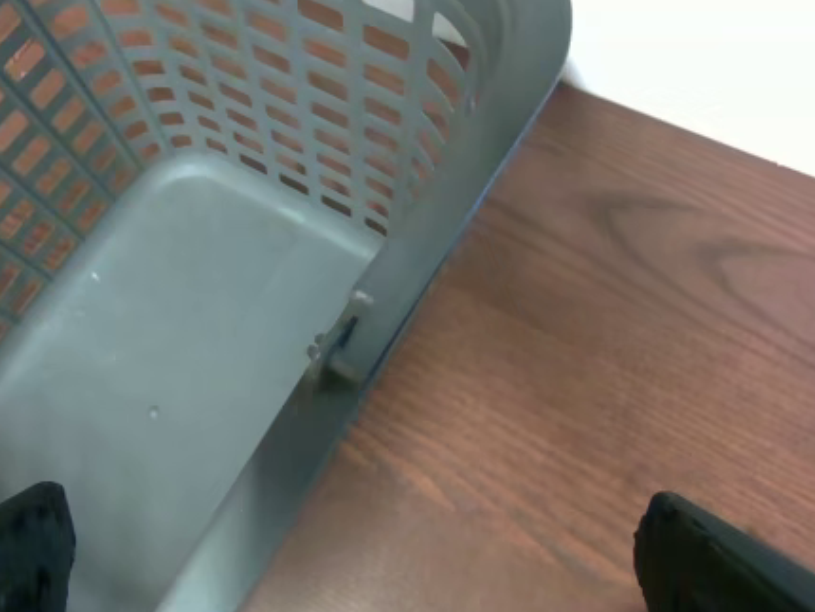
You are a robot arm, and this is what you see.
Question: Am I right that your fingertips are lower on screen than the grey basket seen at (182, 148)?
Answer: yes

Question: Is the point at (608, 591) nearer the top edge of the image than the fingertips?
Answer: no

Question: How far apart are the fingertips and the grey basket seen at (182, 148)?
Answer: 417 millimeters

